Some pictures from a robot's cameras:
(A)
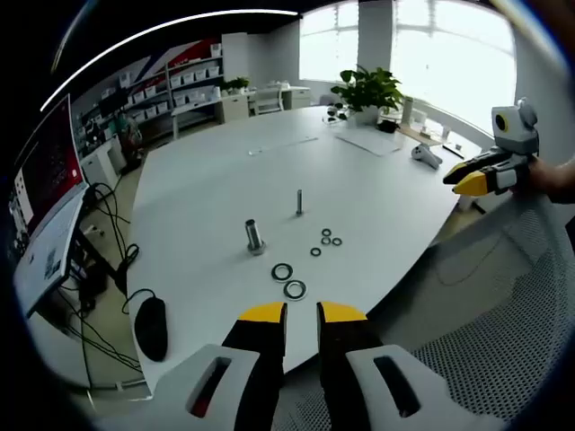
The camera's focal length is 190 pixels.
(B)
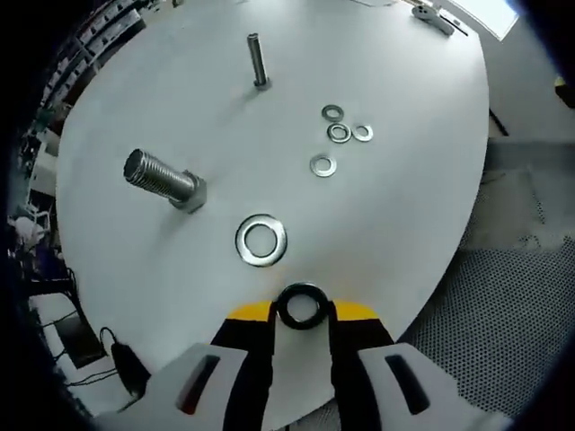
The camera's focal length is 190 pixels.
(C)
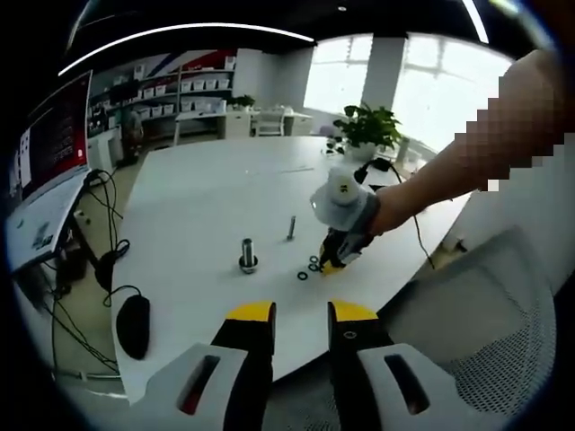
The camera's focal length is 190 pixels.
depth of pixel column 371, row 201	22.9 cm
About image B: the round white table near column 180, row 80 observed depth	15.4 cm
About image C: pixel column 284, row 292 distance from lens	31.0 cm
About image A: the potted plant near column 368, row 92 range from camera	82.1 cm
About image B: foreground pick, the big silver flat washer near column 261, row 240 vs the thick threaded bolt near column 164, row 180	the thick threaded bolt
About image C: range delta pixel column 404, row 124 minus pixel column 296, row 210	171.6 cm
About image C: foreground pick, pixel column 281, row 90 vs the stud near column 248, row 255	the stud near column 248, row 255
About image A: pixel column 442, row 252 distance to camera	30.1 cm
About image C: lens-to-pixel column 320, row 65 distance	348.1 cm
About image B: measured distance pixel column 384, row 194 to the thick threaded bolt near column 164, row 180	15.0 cm
